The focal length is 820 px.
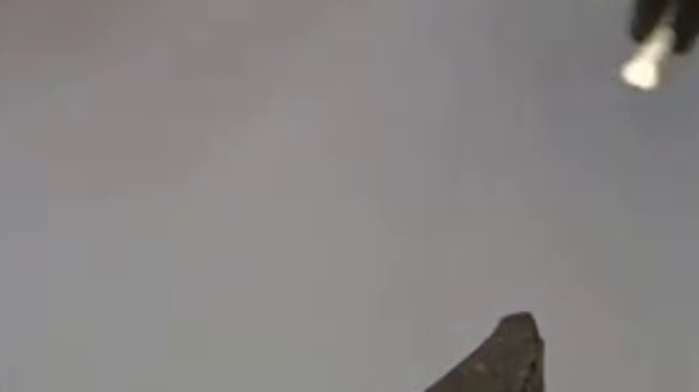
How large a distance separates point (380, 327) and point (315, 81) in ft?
0.276

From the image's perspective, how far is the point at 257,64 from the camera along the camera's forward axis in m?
0.268

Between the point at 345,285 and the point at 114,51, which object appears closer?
the point at 345,285

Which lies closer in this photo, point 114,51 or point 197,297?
point 197,297

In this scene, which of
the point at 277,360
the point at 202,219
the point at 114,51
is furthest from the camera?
the point at 114,51

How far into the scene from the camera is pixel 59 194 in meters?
0.248

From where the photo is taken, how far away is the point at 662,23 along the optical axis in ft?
0.749

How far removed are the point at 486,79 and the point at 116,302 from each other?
12.6cm

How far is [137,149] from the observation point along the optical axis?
255 millimetres

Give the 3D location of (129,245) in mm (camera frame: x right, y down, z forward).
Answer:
(-57, 14, 239)

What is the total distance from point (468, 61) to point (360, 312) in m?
0.093

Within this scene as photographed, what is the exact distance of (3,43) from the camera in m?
0.274

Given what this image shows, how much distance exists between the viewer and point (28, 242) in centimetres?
24.1

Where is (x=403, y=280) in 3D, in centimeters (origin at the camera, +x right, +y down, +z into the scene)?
(1.6, 2.4, 23.0)

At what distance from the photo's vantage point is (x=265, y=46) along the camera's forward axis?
27.1 cm

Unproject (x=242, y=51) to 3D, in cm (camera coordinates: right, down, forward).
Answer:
(-3.1, -4.5, 27.0)

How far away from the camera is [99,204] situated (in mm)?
246

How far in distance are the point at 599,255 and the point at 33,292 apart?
153 mm

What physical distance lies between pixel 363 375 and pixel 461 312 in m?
0.031

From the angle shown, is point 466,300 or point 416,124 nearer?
point 466,300

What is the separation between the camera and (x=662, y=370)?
8.34 inches

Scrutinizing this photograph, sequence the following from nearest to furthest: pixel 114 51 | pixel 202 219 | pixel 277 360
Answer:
1. pixel 277 360
2. pixel 202 219
3. pixel 114 51

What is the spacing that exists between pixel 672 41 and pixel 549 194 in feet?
0.195
